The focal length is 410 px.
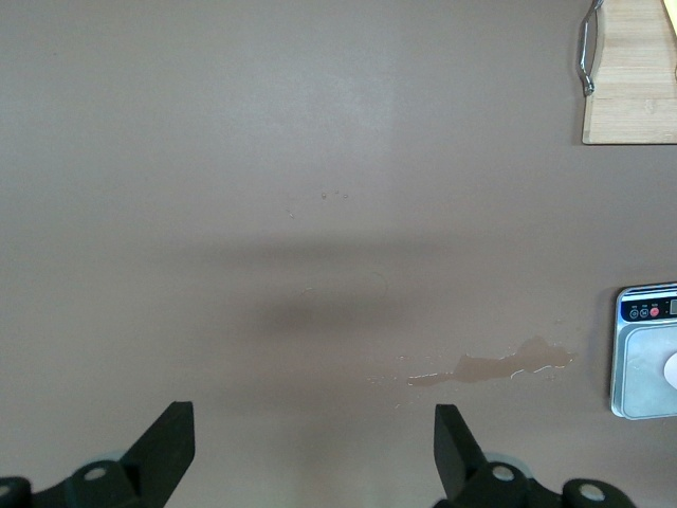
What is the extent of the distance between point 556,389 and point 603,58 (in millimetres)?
462

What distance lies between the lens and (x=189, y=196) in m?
0.529

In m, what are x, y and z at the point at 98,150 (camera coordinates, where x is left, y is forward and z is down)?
(0.306, 0.512, -0.136)

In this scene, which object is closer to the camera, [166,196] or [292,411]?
[166,196]

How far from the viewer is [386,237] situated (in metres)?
0.553

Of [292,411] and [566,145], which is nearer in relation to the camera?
[566,145]

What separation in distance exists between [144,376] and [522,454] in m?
0.586

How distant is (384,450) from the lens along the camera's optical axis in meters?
0.627

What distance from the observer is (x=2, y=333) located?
0.560 meters

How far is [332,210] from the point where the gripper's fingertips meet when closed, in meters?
0.398

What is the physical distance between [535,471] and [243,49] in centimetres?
74.7

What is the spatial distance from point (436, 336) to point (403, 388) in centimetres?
9.4

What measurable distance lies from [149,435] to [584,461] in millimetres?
739

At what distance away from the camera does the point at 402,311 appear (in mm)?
578

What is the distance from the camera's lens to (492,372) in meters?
0.605

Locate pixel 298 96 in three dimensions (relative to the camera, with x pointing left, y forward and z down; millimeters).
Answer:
(53, 508, -201)

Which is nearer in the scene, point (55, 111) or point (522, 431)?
point (55, 111)

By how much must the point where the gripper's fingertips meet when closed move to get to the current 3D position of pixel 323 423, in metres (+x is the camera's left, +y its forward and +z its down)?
(0.018, 0.448, 0.185)

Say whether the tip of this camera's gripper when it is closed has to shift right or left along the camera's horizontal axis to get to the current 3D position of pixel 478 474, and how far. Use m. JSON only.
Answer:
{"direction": "right", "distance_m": 0.046}

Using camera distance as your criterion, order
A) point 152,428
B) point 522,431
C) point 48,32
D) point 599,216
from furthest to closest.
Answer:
point 522,431
point 599,216
point 48,32
point 152,428

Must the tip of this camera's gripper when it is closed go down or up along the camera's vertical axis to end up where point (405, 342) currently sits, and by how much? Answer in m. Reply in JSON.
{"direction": "down", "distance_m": 0.058}

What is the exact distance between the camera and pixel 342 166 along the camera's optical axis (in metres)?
0.529

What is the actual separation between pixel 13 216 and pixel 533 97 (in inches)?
27.03

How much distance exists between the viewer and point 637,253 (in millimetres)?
573

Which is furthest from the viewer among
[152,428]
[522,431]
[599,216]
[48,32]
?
[522,431]

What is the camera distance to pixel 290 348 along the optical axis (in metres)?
0.583

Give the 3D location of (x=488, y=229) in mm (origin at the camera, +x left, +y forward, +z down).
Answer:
(-199, 556, -40)
